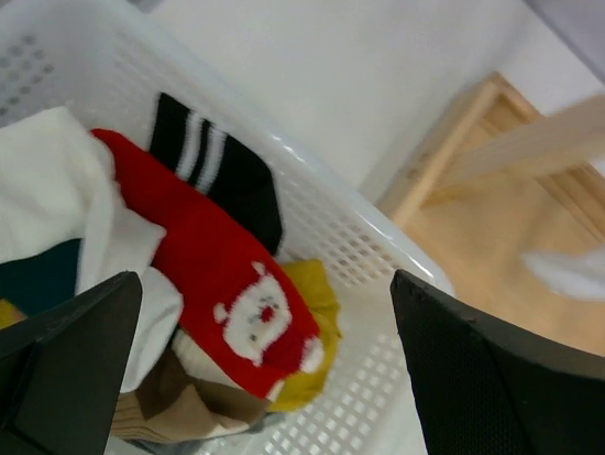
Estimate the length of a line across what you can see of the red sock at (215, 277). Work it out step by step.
Real span ≈ 22.0 cm
Endpoints: (99, 129), (290, 373)
Span in pixels = sqrt((290 - 99)^2 + (373 - 129)^2) = 310 px
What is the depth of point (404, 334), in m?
0.14
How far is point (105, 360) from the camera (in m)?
0.12
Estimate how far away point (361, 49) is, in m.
0.42
